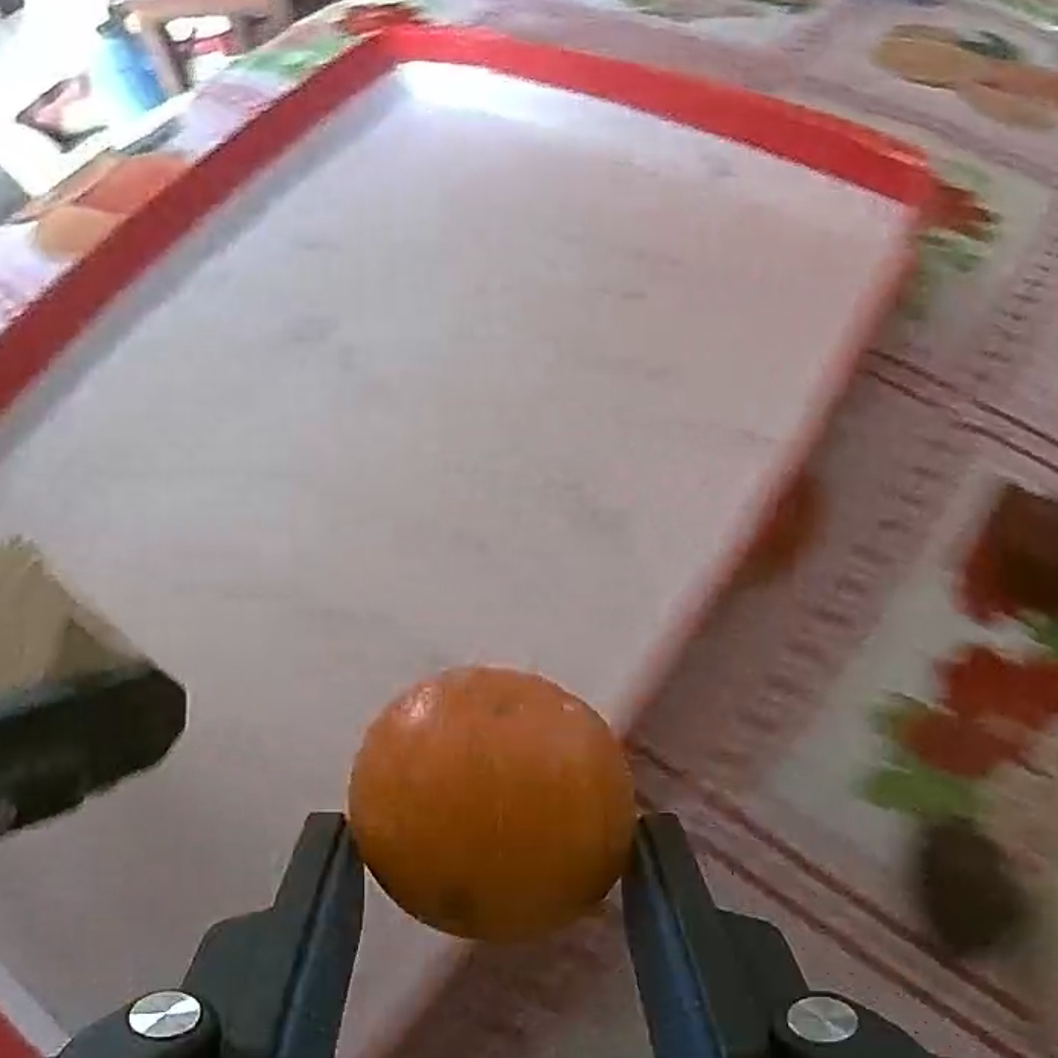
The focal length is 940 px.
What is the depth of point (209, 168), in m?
0.268
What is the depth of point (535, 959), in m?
0.162
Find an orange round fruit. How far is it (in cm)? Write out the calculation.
Position in the image: (491, 810)
Edges: (350, 776), (631, 832)
Span in pixels = √((631 - 350)² + (832 - 776)²) = 287 px
Physical span ≈ 3.4 cm
Distance from the camera = focal length · physical span / span in pixels = 940 · 3.4 / 287 = 11.1 cm
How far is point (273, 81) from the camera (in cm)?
33.0
